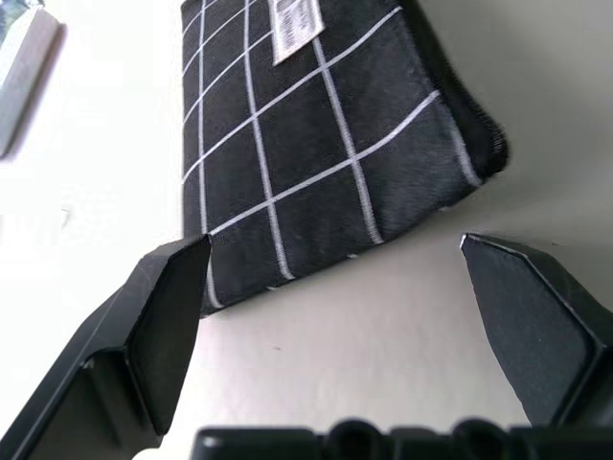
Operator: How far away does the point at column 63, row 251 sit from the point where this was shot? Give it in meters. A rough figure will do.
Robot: 0.28 meters.
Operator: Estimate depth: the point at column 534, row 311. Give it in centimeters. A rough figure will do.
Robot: 7 centimeters.
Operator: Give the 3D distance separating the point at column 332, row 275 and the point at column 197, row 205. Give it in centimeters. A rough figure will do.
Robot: 7 centimeters.
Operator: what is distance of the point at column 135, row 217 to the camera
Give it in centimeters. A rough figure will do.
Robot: 24 centimeters.
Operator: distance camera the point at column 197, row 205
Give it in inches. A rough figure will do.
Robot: 7 inches.
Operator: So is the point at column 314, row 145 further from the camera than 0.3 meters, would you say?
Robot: No.
